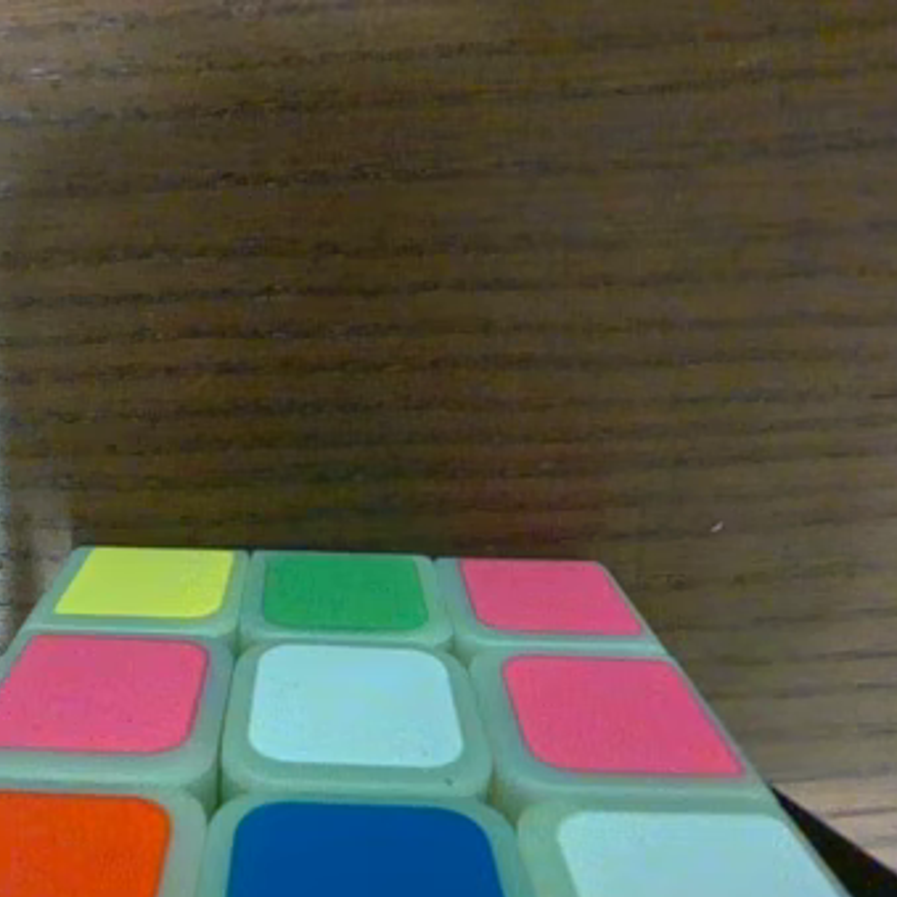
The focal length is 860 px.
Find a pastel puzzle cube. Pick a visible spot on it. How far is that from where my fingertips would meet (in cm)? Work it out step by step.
Where the fingertips would meet: at (339, 788), depth ≈ 9.5 cm
Pastel puzzle cube: at (324, 596), depth ≈ 7.9 cm
Ahead = object depth - fingertip depth = 7.9 - 9.5 = -1.6 cm
Right of the fingertips ≈ -0.1 cm
Down from the fingertips ≈ -2.3 cm
Total distance = √(ahead² + right² + down²) = √((-1.6)² + (-0.1)² + (-2.3)²) = 2.8 cm
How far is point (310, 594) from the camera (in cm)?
8.0
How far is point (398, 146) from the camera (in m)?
0.08
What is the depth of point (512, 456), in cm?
8.8
